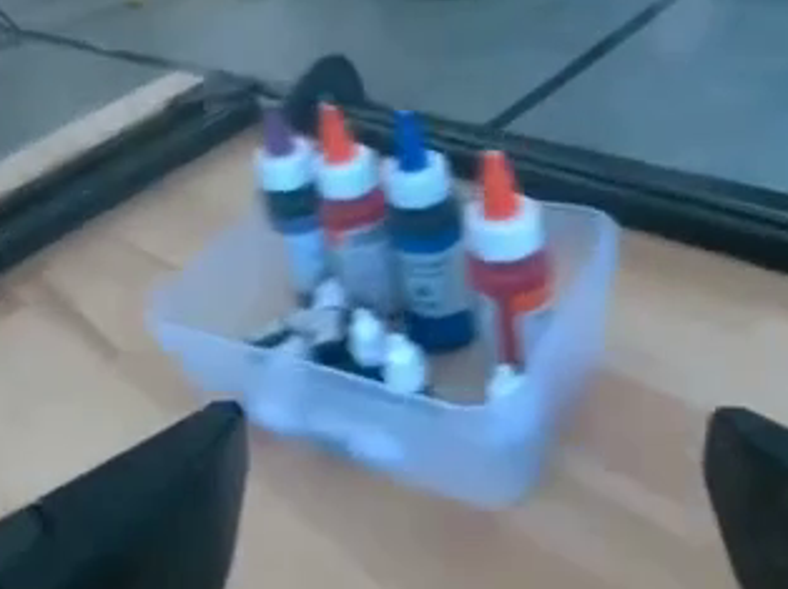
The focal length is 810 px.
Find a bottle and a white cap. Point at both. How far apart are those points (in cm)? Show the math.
Bottle: at (422, 206), depth ≈ 35.6 cm
White cap: at (407, 359), depth ≈ 34.3 cm
Offset across the image ≈ 6.7 cm
Depth offset = 35.6 - 34.3 = 1.3 cm
Distance = √(offset across the image² + depth offset²) = √(6.7² + 1.3²) = 6.8 cm
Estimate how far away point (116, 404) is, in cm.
42.0
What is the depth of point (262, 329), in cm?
42.1
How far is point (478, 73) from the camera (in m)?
2.868
